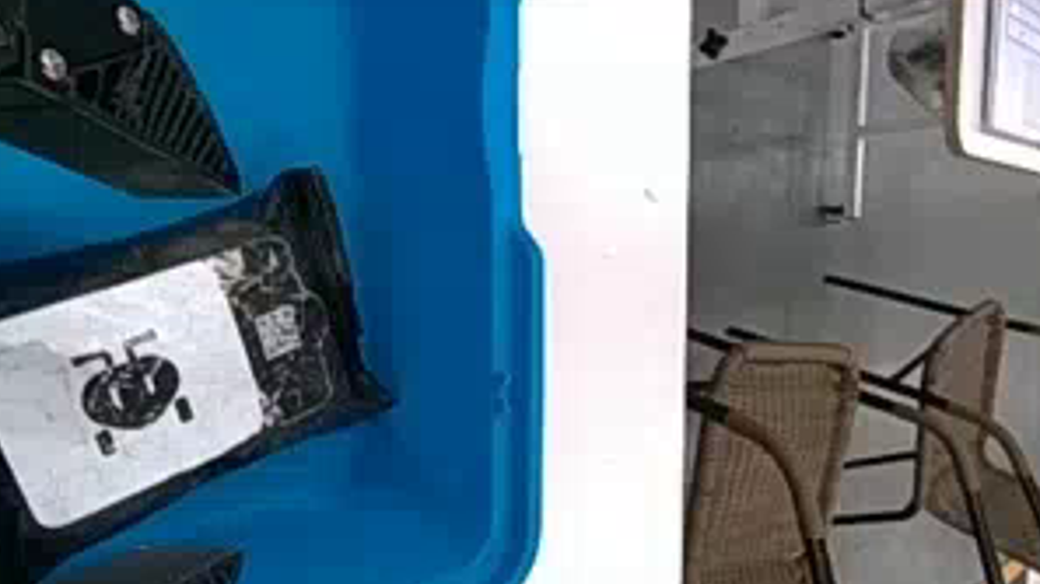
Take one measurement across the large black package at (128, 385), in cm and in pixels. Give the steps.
Physical size: about 7.2 cm
Endpoints: (91, 250), (163, 506)
Size in the image = sqrt((163 - 91)^2 + (506 - 250)^2) = 266 px
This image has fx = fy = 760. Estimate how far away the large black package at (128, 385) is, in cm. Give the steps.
Distance from the camera = focal length * physical size / size in the image = 760 * 7.2 / 266 = 20.6 cm
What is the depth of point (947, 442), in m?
1.22
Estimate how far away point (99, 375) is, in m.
0.20
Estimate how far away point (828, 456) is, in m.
1.28
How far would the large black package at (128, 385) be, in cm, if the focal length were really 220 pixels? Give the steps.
Distance from the camera = focal length * physical size / size in the image = 220 * 7.2 / 266 = 6.0 cm
